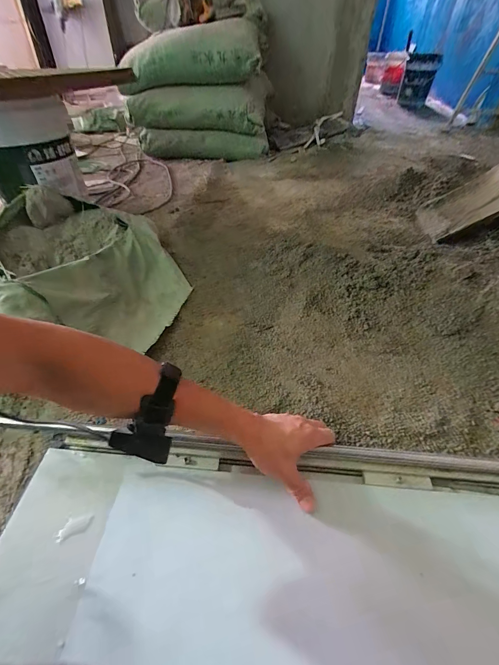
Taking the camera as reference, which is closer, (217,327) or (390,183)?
(217,327)

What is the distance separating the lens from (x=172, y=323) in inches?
28.17

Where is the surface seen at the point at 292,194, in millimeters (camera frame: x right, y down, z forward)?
(182, -590, 1266)

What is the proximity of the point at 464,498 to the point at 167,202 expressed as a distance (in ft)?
3.946

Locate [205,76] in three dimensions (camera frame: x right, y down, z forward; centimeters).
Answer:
(-19.6, -114.3, 130.4)

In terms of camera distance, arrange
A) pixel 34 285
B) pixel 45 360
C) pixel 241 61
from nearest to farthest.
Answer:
pixel 45 360, pixel 34 285, pixel 241 61

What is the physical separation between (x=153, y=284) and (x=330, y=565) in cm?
67.9

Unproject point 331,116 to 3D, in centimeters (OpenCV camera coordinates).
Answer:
(51.3, -135.4, 185.4)

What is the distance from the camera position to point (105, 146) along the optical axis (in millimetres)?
1845

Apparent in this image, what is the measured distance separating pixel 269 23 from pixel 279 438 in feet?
6.781

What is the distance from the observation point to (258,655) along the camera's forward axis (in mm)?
301

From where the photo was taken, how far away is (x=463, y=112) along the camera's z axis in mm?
1933

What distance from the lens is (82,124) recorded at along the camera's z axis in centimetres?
216.5

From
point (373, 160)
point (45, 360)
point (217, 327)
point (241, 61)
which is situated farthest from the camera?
point (373, 160)

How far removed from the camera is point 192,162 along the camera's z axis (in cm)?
145.1

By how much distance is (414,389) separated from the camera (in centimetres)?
53.5

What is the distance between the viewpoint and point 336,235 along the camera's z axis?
1.019 metres

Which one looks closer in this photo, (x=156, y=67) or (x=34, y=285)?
(x=34, y=285)

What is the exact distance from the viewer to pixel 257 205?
121.2cm

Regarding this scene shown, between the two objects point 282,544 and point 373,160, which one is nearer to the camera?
point 282,544

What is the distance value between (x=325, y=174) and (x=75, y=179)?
3.458 feet

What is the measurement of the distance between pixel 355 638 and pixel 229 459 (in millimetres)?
223

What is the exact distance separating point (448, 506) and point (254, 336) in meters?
0.442
